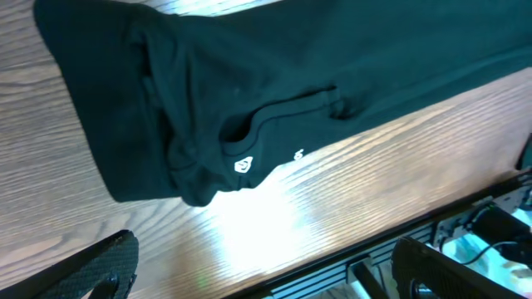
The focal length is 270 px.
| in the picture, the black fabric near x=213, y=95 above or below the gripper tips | above |
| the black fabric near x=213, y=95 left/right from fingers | 48 millimetres left |
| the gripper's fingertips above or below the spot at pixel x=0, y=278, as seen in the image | above |
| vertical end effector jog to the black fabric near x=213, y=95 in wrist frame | 8 millimetres up |
